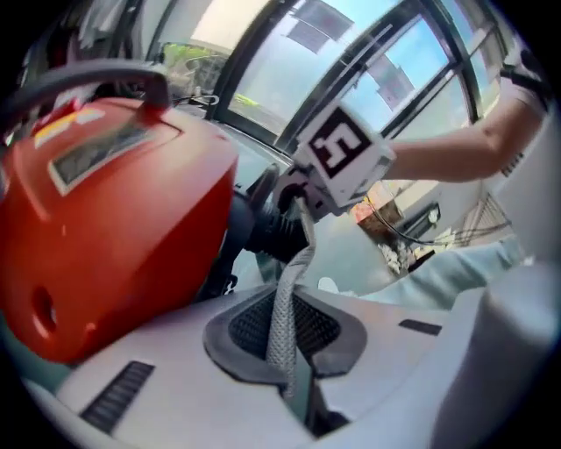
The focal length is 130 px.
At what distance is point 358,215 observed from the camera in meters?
1.143

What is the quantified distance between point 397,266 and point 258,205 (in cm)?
164.1

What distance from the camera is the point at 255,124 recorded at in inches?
36.27

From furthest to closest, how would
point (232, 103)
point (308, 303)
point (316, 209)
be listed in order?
point (232, 103), point (316, 209), point (308, 303)

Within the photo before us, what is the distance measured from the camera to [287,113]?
2.854 ft

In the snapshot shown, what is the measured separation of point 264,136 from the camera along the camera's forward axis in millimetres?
992

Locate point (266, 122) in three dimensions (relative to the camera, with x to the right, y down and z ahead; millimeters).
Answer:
(-114, -824, 922)

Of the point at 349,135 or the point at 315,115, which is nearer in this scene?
the point at 349,135

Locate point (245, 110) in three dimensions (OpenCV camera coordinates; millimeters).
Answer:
(-278, -899, 842)

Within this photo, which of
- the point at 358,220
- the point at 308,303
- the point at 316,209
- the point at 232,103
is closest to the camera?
the point at 308,303

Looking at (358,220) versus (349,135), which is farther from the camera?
(358,220)

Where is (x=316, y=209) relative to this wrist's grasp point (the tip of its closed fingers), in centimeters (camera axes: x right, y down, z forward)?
(3.9, -7.2, 5.9)

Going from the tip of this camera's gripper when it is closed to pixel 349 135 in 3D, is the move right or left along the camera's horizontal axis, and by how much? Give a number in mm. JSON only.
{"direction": "right", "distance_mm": 46}

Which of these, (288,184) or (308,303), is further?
(288,184)

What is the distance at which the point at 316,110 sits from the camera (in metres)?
0.822

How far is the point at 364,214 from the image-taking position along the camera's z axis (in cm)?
110.5

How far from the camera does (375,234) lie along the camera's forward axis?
50.37 inches

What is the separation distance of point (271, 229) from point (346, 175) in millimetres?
80

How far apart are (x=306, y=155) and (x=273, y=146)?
1108 millimetres

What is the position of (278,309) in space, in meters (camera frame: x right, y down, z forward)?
(-0.002, 0.061, 0.085)

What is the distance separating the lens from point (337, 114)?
3.41 inches

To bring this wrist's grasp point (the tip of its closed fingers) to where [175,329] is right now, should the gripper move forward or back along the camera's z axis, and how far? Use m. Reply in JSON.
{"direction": "back", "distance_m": 0.069}

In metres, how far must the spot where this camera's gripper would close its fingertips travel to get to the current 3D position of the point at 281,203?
0.128

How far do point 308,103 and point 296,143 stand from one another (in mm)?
343

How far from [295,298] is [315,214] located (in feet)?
0.376

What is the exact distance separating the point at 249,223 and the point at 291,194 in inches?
4.52

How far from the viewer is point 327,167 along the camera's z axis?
0.357ft
